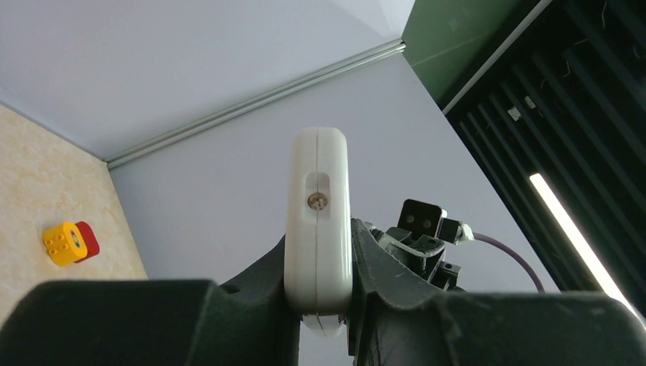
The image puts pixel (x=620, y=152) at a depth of 1.832 metres.
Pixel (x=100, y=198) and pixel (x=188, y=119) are 0.300 metres apart.
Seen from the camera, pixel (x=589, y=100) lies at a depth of 1.909 metres.
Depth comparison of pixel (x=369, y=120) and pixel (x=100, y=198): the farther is pixel (x=369, y=120).
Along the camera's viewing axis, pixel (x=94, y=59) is 0.593 metres out.
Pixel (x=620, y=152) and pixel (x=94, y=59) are 2.413 metres apart.
